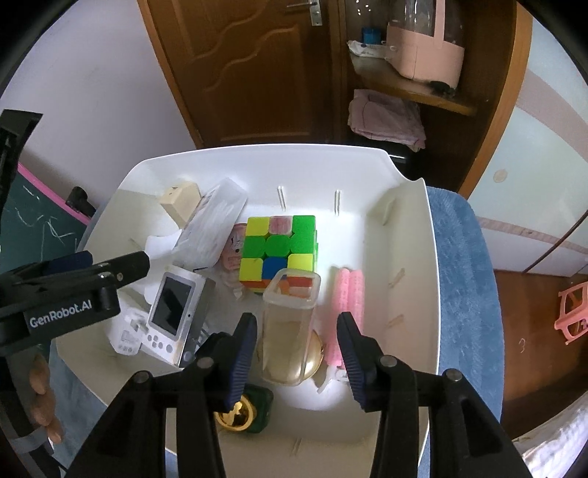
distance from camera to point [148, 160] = 21 cm
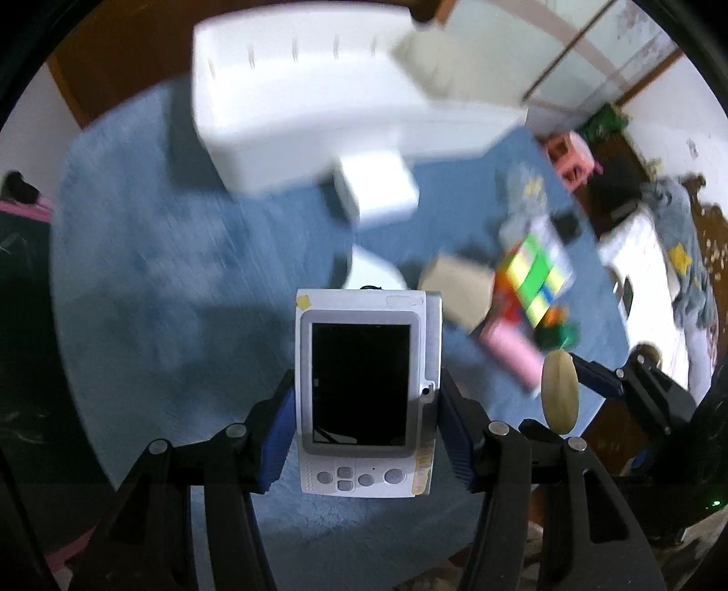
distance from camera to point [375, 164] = 25 cm
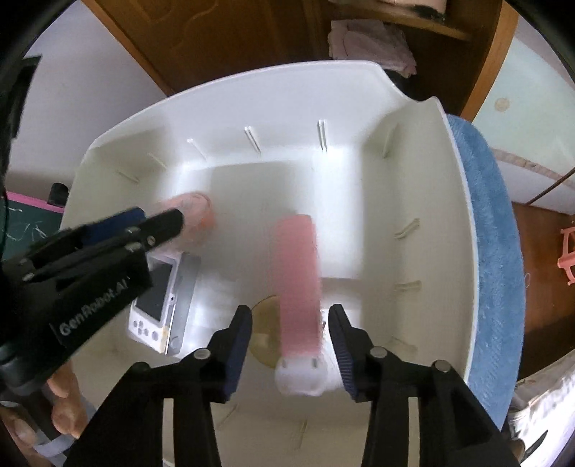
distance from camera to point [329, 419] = 13 cm
